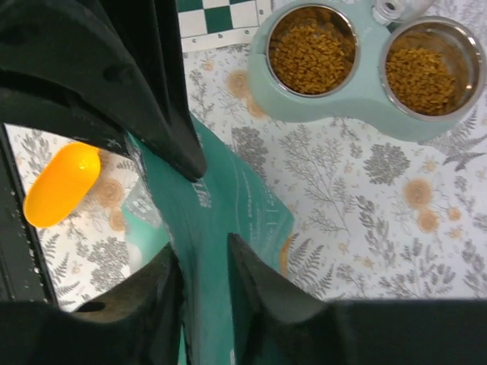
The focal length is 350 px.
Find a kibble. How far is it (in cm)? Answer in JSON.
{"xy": [312, 56], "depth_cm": 44.9}
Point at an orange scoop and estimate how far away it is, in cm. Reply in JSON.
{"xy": [69, 175], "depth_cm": 46.1}
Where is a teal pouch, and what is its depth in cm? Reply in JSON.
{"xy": [212, 207], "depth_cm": 17.3}
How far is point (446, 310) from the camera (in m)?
0.033
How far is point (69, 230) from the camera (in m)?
0.487
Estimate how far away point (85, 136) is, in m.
0.120
